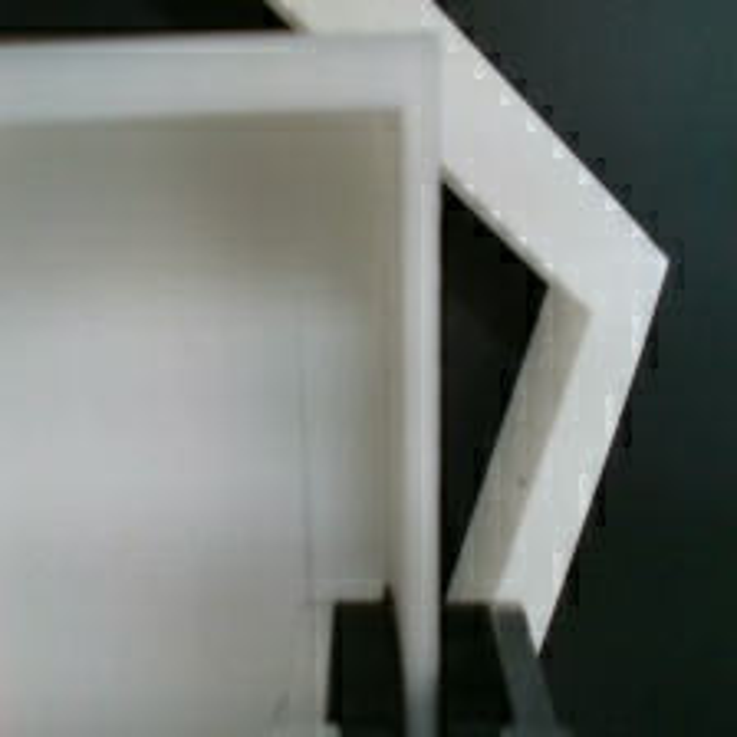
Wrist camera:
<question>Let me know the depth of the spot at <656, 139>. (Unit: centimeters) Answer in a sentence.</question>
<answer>From where the picture was taken, the spot at <656, 139> is about 18.9 cm away.</answer>
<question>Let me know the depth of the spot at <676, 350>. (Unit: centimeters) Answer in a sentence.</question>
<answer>From where the picture was taken, the spot at <676, 350> is about 20.2 cm away.</answer>
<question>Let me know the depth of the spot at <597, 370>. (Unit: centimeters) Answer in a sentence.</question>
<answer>From where the picture was taken, the spot at <597, 370> is about 16.9 cm away.</answer>
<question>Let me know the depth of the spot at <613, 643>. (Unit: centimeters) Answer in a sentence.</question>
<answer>From where the picture was taken, the spot at <613, 643> is about 21.6 cm away.</answer>
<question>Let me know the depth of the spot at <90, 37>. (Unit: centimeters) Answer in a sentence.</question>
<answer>From where the picture was taken, the spot at <90, 37> is about 16.1 cm away.</answer>
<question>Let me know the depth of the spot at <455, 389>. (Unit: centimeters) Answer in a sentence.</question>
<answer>From where the picture was taken, the spot at <455, 389> is about 19.3 cm away.</answer>
